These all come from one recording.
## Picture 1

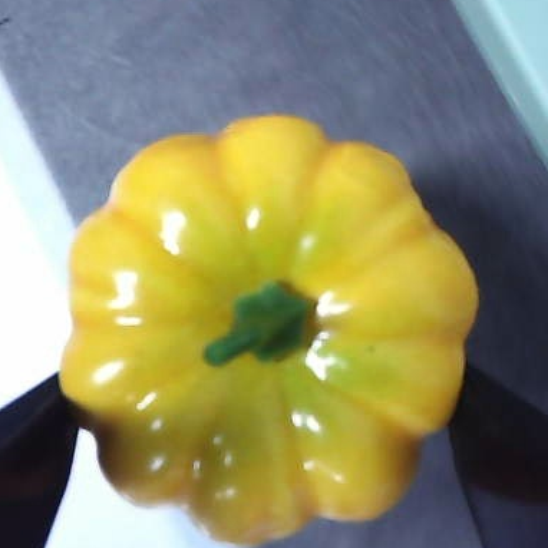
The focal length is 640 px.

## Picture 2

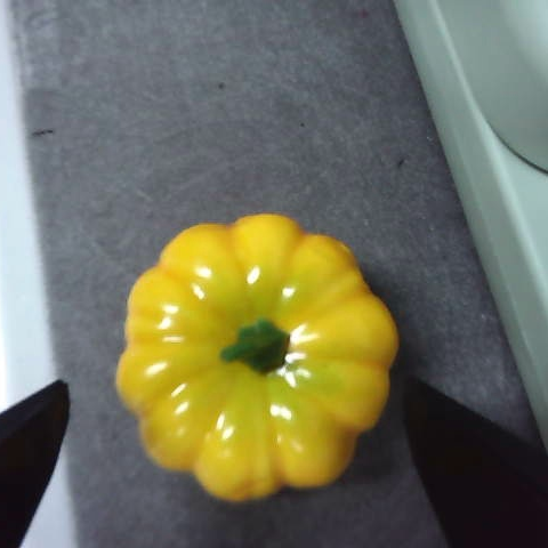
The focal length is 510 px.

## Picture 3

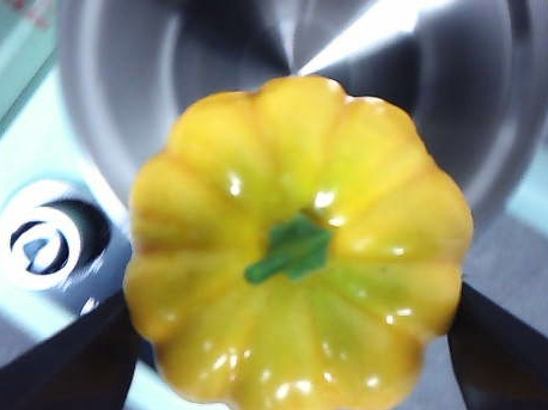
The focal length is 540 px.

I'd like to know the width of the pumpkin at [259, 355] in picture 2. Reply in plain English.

Width-wise, the pumpkin at [259, 355] in picture 2 comes in at 0.073 m.

